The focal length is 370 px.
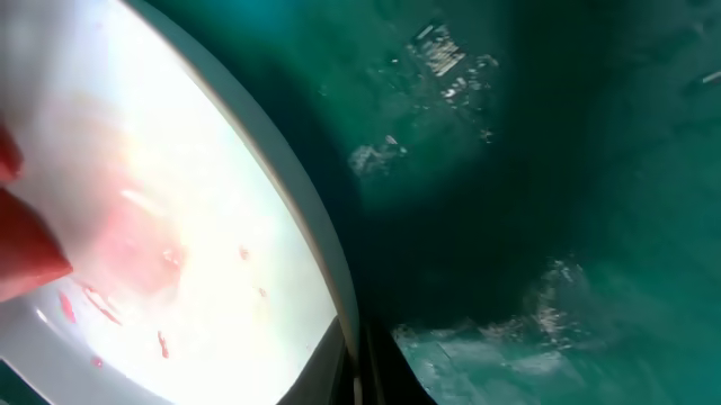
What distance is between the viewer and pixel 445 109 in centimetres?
7.0

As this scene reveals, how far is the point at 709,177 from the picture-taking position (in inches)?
2.34

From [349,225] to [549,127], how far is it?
1.86 inches

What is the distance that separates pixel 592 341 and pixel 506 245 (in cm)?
2.9

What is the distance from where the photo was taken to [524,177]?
70 mm

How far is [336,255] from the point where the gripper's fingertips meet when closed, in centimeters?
2.3

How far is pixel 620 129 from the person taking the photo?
0.062 metres

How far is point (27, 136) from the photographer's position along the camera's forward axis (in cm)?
11.6

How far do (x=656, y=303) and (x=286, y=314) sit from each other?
0.285 feet

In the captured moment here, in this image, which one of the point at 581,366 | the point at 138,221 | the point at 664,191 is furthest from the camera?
the point at 138,221

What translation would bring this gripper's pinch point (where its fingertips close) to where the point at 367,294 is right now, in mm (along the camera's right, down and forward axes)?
(3, -11, 1)

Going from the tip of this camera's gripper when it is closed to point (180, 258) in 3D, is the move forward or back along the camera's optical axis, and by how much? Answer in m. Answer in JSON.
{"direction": "forward", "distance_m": 0.020}

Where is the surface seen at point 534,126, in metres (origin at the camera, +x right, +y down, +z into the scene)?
(0.032, -0.014, 0.066)

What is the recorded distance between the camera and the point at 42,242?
14.0cm

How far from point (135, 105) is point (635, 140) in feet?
0.364

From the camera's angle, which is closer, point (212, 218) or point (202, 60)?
point (202, 60)

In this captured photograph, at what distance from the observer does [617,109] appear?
2.38 inches

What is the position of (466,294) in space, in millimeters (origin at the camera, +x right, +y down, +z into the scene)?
(26, 22, 85)

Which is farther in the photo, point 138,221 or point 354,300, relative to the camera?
point 138,221

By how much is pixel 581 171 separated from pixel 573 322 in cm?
3.5

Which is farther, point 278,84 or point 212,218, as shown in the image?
point 212,218

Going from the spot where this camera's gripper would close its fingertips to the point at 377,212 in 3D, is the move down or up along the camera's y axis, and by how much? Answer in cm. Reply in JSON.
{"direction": "up", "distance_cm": 3.2}

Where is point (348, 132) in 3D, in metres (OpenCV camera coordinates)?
(-0.002, -0.015, 0.079)

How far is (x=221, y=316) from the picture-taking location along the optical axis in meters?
0.119

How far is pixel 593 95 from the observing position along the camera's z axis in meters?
0.061

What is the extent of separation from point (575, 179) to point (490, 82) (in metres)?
0.024

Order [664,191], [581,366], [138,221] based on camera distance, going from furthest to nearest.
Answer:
[138,221]
[581,366]
[664,191]
